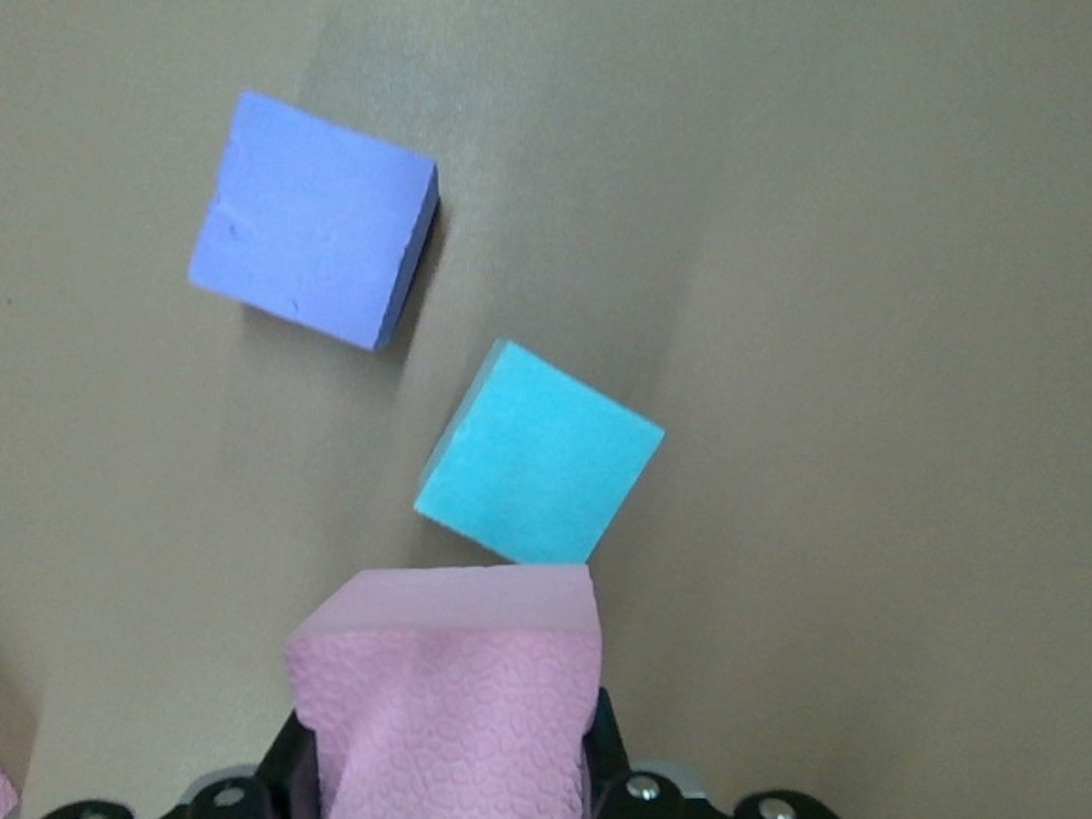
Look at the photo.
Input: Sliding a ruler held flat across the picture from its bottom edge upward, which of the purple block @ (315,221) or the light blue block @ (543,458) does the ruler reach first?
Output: the light blue block
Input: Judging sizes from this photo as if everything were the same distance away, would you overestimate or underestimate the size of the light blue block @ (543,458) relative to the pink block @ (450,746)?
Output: underestimate
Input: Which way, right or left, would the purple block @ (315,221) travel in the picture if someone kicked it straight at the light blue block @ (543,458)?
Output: right
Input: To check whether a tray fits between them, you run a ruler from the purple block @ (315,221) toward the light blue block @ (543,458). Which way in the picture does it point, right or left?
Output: right
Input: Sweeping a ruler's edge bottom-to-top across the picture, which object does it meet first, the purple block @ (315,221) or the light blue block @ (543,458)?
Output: the light blue block
